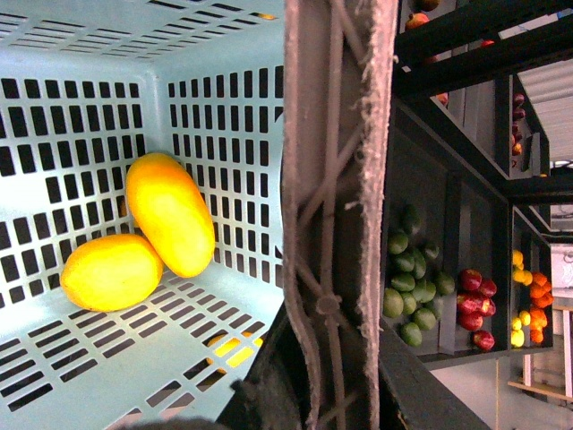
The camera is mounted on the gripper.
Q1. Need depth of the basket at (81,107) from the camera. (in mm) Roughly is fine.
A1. Roughly 283 millimetres.

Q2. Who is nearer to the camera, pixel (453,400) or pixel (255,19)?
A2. Pixel (453,400).

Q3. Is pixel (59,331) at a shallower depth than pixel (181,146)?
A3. Yes.

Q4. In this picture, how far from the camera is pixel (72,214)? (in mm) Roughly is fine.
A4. Roughly 294 millimetres.

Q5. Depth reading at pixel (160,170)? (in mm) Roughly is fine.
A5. Roughly 295 millimetres.

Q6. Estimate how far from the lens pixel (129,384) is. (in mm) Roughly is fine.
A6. Roughly 235 millimetres.

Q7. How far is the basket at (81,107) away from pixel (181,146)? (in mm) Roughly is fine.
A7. Roughly 84 millimetres.

